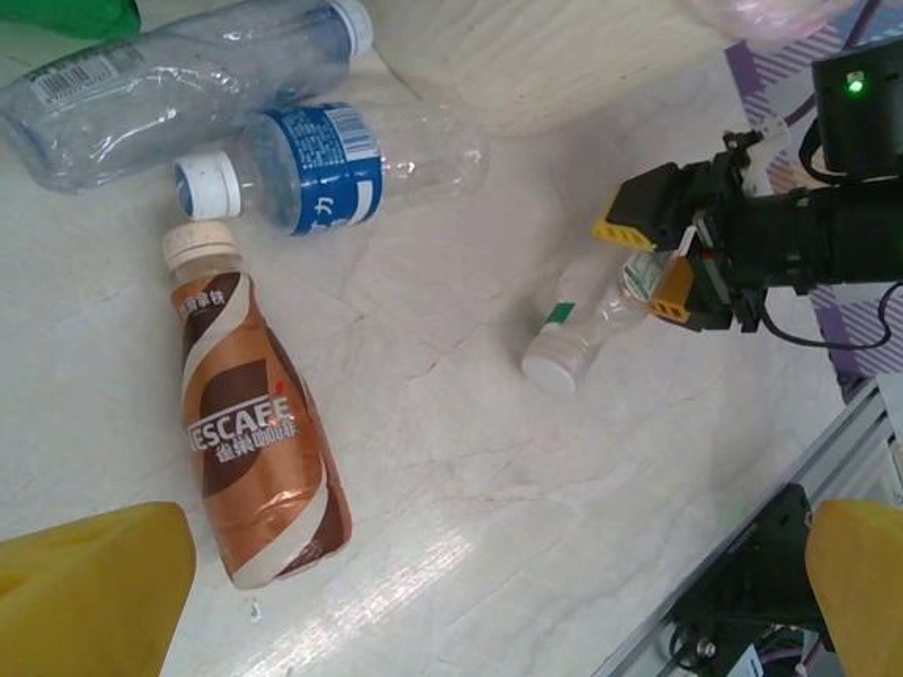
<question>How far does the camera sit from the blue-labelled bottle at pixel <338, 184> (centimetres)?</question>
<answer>Maybe 29.6 centimetres.</answer>
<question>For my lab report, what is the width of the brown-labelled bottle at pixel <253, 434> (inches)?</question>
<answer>2.0 inches or so.</answer>
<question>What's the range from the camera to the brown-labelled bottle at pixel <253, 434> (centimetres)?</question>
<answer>About 26.0 centimetres.</answer>
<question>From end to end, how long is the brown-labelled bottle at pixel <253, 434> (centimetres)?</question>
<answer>I make the brown-labelled bottle at pixel <253, 434> about 16.2 centimetres.</answer>
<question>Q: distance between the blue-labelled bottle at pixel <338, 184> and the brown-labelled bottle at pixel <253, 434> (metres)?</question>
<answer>It comes to 0.121 metres.</answer>
